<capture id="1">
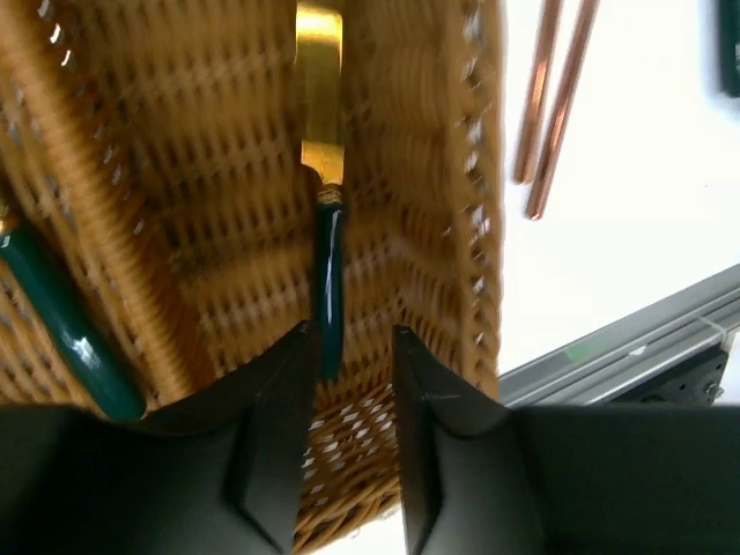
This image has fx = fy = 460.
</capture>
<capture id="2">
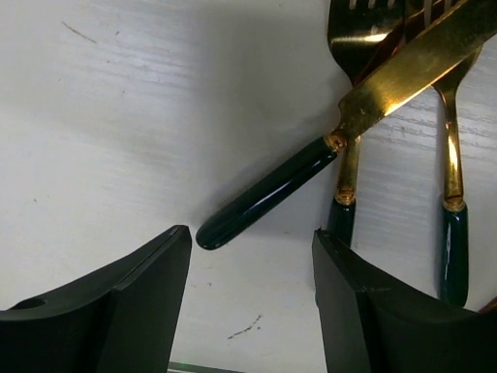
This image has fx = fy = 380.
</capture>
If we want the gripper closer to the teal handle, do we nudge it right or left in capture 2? right
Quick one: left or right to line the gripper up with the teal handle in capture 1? left
